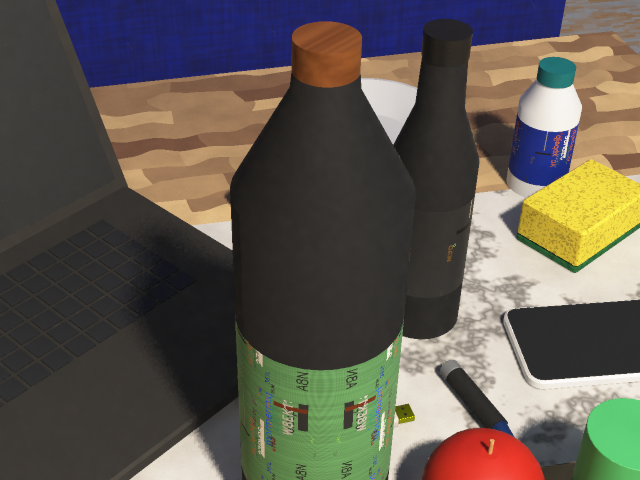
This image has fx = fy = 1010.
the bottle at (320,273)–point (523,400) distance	0.289 meters
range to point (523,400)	0.690 meters
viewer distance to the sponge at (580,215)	0.791 meters
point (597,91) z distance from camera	1.029 meters
